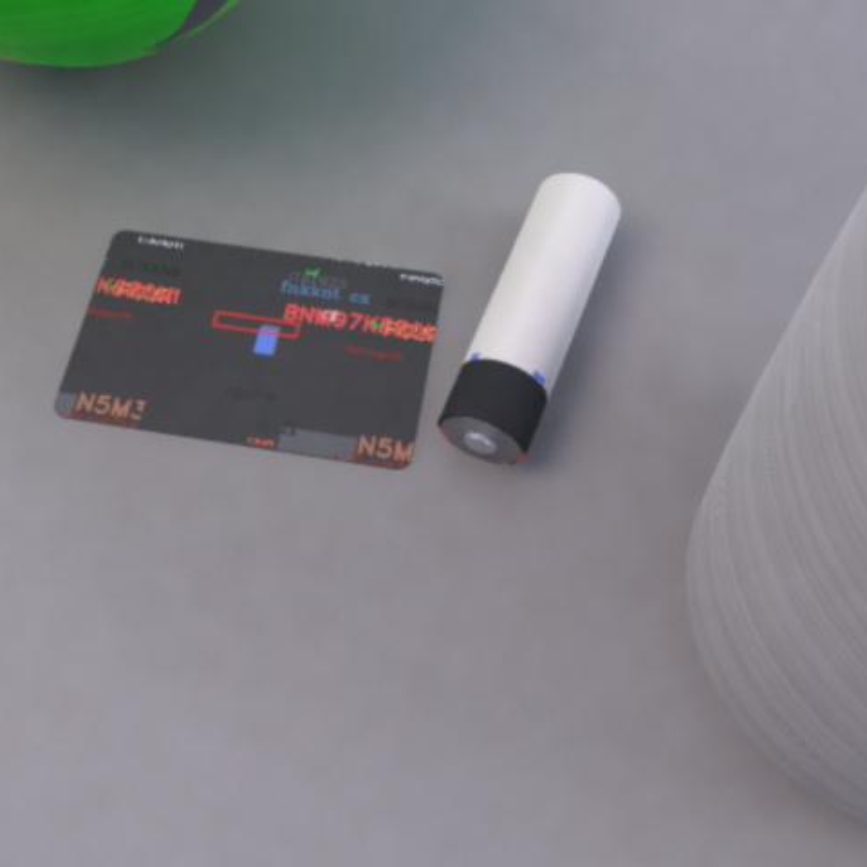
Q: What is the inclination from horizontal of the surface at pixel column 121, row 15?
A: 67 degrees
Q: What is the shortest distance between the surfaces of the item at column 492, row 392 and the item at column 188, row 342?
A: 8 mm
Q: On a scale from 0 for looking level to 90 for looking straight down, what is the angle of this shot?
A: 65 degrees
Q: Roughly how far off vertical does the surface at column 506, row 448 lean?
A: 0 degrees
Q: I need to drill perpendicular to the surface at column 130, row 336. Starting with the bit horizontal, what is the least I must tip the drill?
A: 90 degrees
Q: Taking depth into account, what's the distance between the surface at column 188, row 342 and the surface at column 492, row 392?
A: 78 mm
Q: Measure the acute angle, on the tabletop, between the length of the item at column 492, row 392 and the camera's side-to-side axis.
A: 68 degrees
